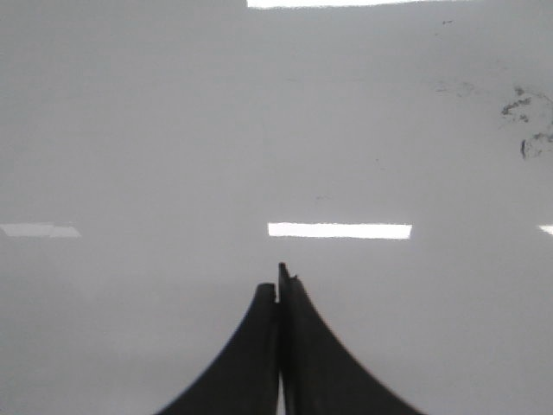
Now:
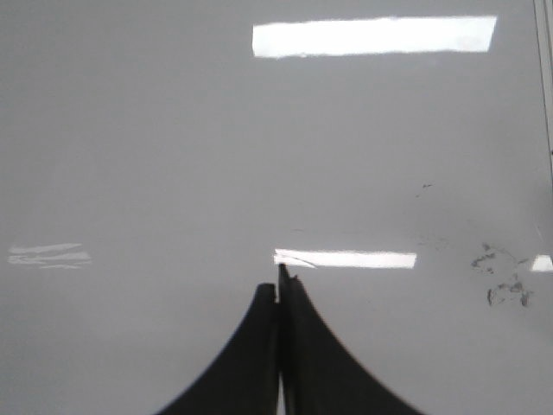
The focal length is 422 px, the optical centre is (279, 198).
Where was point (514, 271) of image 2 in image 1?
[552, 119]
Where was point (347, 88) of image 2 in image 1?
out of view
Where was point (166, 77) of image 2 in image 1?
out of view
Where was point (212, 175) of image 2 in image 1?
[185, 19]
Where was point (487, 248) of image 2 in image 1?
[521, 92]
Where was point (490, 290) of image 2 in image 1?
[524, 142]
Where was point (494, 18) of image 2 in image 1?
out of view
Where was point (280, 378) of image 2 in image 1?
on the gripper
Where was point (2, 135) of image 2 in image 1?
out of view
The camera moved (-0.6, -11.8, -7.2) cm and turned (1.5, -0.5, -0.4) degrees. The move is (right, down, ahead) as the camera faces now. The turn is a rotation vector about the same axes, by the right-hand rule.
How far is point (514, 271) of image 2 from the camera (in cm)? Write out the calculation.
In image 1: (552, 119)
Lens distortion: small
Without the rotation = (552, 119) rotated by (-1.5, 0.5, 0.4) degrees = (557, 132)
Parallax in y = 132 - 271 = -139 px
Pixels from centre = 132 - 198 = -66 px
Depth = (focal length × move down - pixels from centre × move ahead) / parallax = (422 × (-11.8) - (-66) × (-7.2)) / (-139) = (-4979.6 - 475.2) / (-139) = -5454.8 / (-139) = 39.2 cm
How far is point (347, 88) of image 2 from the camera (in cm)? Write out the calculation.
In image 1: out of view, so can't triangulate
Depth by eye ≈ 43.3 cm
